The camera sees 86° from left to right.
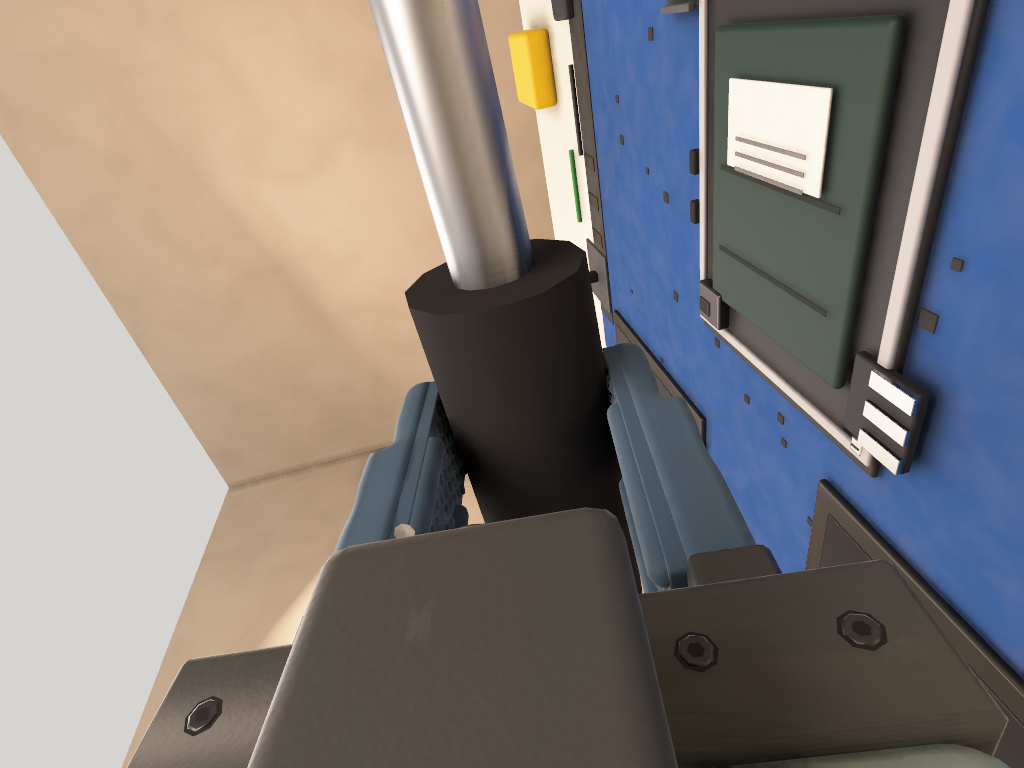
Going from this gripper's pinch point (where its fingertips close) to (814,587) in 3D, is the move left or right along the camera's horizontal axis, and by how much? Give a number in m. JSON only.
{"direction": "right", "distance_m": 0.031}

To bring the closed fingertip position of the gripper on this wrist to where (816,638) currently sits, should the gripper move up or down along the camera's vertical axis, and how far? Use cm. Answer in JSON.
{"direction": "down", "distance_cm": 2.2}

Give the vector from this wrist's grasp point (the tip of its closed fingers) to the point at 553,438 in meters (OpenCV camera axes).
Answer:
(0.004, 0.007, -0.028)

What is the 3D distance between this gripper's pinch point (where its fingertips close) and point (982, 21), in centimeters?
36.2

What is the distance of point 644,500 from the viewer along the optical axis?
0.098 meters

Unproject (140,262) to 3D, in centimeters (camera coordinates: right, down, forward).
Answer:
(-181.3, -59.3, 270.0)

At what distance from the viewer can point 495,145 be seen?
11.1cm

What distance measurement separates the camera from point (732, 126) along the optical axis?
541 mm

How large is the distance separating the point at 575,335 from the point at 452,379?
0.030 metres

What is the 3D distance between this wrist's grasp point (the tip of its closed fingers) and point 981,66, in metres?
0.363

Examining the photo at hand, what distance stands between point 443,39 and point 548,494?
9.9 centimetres

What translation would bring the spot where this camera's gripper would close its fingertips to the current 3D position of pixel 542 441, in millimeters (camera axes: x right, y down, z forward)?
(2, 8, -28)

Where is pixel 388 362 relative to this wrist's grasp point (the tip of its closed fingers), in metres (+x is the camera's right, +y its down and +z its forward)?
(-0.722, -0.131, 3.053)

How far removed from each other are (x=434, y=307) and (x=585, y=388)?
4.0 centimetres

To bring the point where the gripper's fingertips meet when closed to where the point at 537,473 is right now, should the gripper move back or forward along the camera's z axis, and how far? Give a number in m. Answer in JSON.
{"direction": "back", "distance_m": 0.024}

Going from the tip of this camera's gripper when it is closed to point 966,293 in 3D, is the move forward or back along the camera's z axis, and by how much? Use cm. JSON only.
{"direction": "forward", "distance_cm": 20.7}

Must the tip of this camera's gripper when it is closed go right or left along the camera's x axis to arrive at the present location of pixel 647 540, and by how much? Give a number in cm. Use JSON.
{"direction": "right", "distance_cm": 1.7}

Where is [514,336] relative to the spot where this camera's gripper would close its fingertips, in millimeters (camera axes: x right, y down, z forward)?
(-5, -16, -42)

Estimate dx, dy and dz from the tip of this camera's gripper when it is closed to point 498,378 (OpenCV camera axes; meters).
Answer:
(-0.008, -0.007, -0.037)

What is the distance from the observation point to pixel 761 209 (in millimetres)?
539
